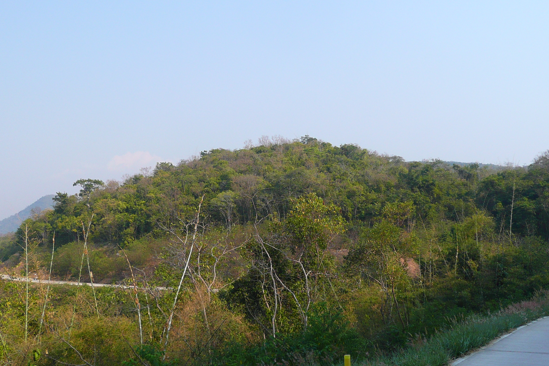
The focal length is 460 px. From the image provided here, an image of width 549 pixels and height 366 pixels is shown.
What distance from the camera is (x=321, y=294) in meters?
19.4

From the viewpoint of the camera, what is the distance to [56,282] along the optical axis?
24696mm

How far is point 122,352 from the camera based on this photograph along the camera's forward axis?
40.6ft

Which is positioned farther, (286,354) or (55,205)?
(55,205)

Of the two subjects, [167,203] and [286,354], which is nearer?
[286,354]

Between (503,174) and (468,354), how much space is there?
170 ft

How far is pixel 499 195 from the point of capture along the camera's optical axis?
49.8m

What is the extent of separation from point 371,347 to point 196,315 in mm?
5839

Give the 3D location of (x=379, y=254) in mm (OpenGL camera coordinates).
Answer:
(4969, -3394, -21683)

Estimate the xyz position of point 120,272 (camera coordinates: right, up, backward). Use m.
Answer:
(-13.97, -8.15, -40.86)

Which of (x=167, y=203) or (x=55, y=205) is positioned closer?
(x=167, y=203)

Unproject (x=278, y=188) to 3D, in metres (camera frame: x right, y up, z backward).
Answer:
(0.43, -0.61, -47.90)

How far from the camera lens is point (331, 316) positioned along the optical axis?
9210 millimetres

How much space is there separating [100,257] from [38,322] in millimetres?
28498

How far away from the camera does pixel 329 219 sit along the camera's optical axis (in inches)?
774

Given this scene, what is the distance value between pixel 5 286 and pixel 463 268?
2344 cm

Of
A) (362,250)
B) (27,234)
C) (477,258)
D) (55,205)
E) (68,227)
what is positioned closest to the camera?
(27,234)

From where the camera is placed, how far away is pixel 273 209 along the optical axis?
152ft

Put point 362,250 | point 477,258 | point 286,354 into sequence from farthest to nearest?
point 477,258 > point 362,250 > point 286,354

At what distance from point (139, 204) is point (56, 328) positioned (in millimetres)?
37149

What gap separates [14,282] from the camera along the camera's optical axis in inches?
660

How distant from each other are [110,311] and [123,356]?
5.50m

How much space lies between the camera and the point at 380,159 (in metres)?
73.4
